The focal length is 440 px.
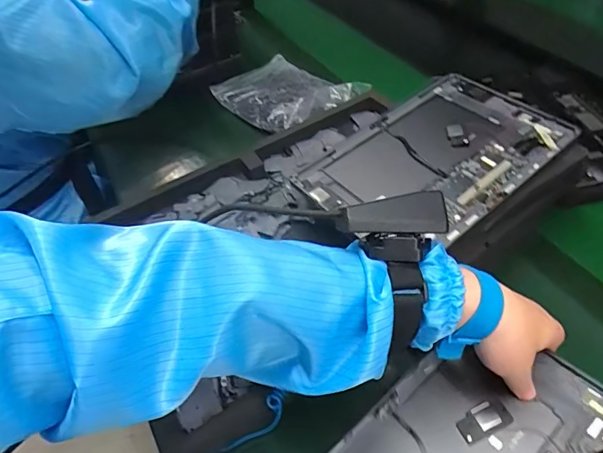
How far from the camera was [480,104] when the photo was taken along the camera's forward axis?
0.489 meters

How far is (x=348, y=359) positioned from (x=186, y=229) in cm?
13.0

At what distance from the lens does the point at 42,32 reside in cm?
40.1

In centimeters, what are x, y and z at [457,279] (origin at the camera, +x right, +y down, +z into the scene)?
(10.1, 3.4, 28.2)

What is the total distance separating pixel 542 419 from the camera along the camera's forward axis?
32.9 cm

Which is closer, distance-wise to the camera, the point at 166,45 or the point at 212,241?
the point at 212,241

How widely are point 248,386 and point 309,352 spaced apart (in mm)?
139

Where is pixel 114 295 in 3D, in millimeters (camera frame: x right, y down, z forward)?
(-95, 35, 229)

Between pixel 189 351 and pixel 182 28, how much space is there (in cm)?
35.6

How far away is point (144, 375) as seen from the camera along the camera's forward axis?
0.234 m

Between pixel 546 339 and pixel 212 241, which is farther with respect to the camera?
pixel 546 339

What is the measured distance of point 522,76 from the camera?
656mm

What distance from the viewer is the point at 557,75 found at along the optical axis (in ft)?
2.089

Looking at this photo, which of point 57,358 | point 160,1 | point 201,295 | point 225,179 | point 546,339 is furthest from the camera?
point 225,179

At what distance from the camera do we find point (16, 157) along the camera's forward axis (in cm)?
60.6

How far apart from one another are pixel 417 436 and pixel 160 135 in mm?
569

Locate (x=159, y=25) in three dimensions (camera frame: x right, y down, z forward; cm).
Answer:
(-14.4, -20.4, 44.7)

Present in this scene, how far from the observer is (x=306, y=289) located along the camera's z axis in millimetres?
258

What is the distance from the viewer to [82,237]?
255 millimetres

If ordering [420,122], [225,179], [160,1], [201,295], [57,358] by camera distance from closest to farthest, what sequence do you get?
1. [57,358]
2. [201,295]
3. [160,1]
4. [420,122]
5. [225,179]

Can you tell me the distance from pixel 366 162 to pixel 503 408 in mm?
266

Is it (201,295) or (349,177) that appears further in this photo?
(349,177)

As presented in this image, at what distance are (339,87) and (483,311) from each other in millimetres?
443
